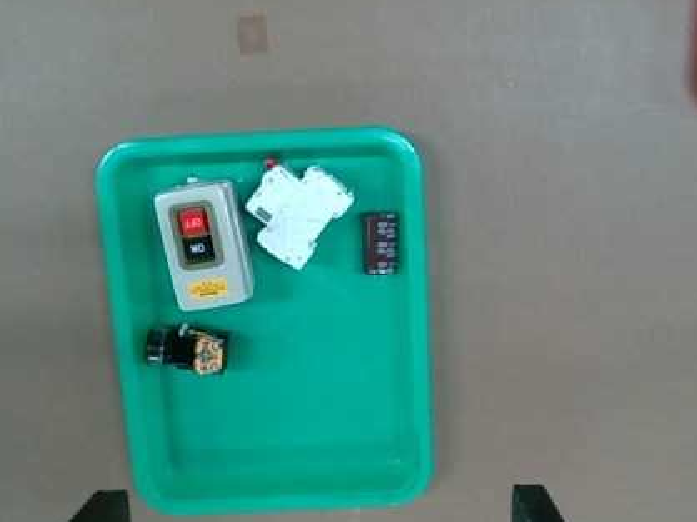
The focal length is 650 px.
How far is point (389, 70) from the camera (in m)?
0.53
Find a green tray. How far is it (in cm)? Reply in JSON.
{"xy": [314, 419], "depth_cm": 59.1}
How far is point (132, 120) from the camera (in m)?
0.54
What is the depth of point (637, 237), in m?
0.56
